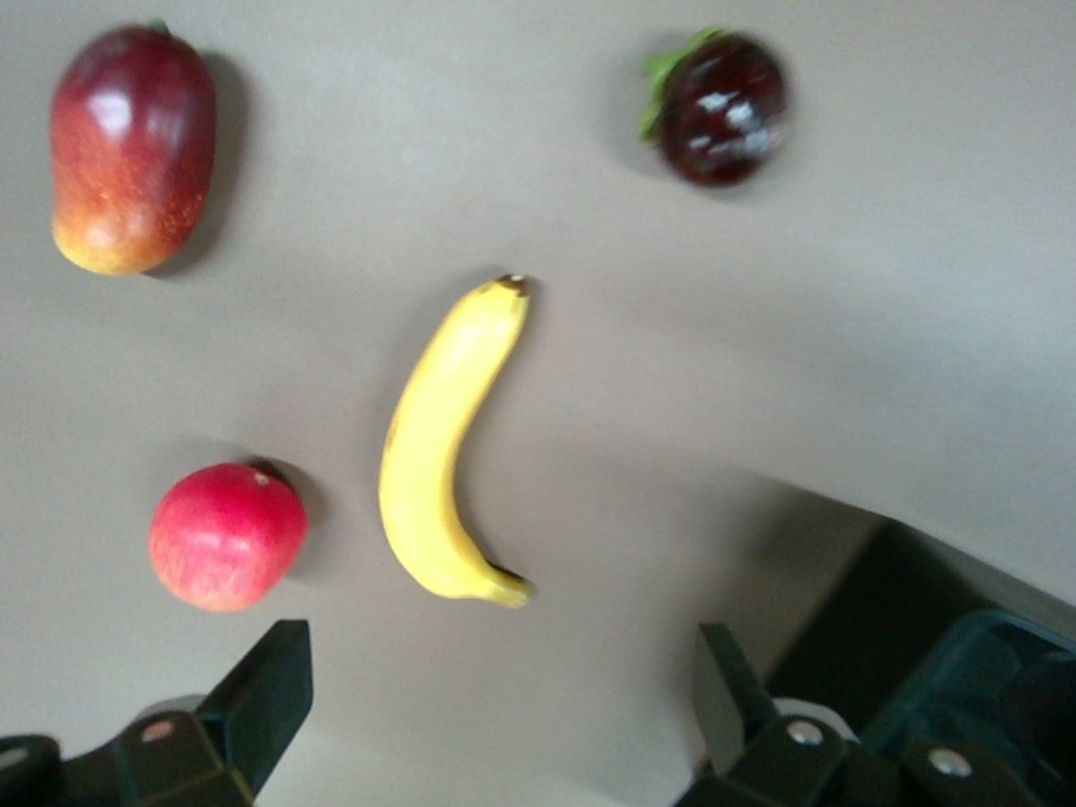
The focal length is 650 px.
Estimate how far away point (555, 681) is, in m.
0.415
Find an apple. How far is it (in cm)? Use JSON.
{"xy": [229, 522], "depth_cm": 33.4}
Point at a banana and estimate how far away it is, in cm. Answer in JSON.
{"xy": [461, 362], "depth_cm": 31.9}
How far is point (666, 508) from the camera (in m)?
0.372
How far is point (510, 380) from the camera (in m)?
0.358
